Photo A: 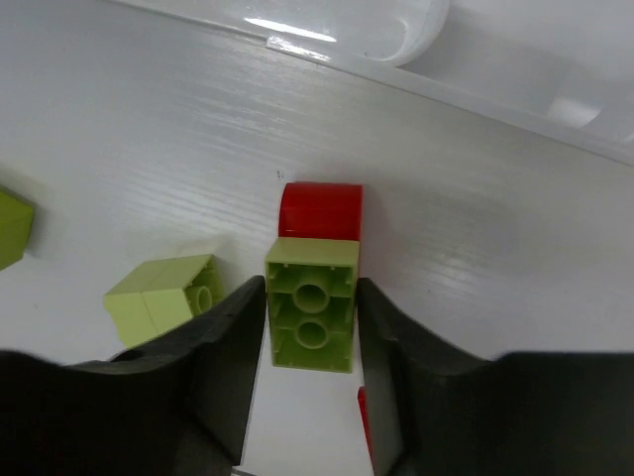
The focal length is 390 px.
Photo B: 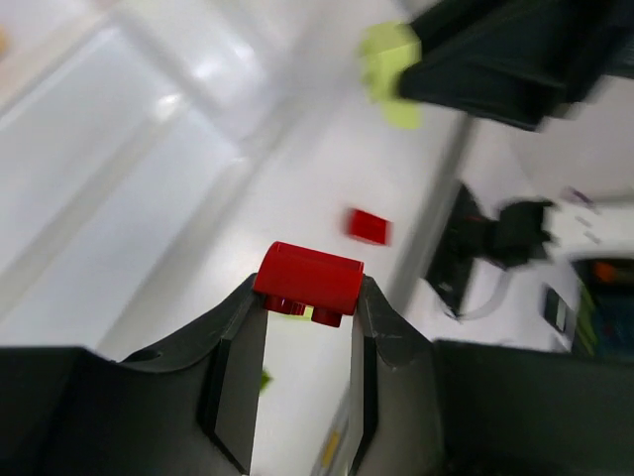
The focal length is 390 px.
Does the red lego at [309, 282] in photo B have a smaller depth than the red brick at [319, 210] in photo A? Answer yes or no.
yes
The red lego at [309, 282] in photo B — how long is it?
approximately 0.032 m
